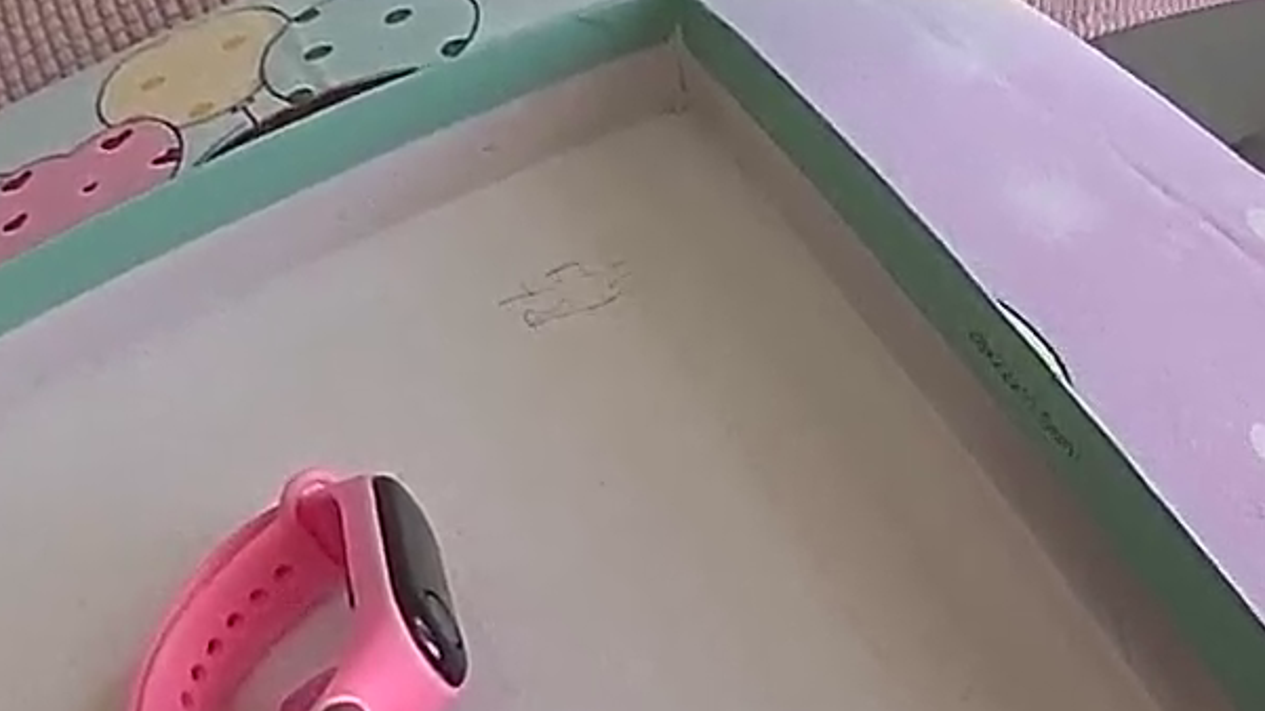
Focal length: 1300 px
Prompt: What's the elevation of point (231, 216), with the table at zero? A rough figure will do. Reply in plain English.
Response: Measured up from the table, point (231, 216) is at 1 inch.

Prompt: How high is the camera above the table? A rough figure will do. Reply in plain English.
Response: The camera is 7 inches above the table.

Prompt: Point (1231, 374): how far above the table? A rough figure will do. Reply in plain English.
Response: Relative to the table, the height of point (1231, 374) is 0 inches.

